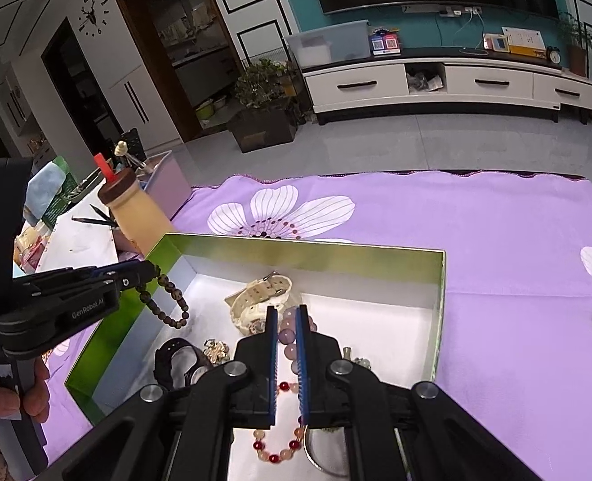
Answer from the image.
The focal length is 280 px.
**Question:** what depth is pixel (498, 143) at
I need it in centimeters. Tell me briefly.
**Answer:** Pixel (498, 143) is at a depth of 107.2 cm.

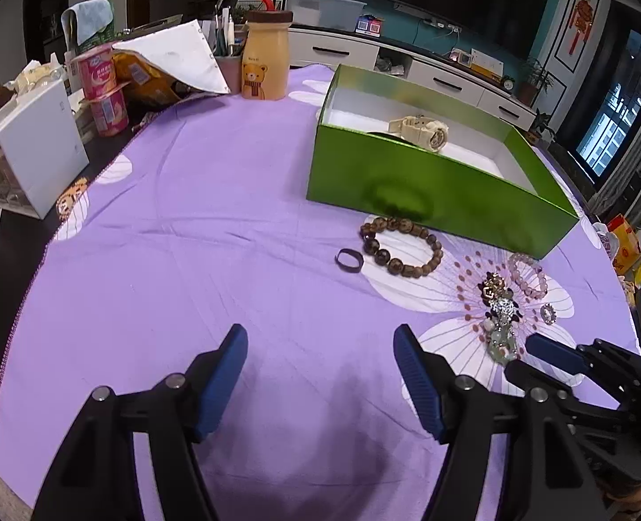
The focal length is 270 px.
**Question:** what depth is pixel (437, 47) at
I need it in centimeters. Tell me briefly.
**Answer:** Pixel (437, 47) is at a depth of 146.5 cm.

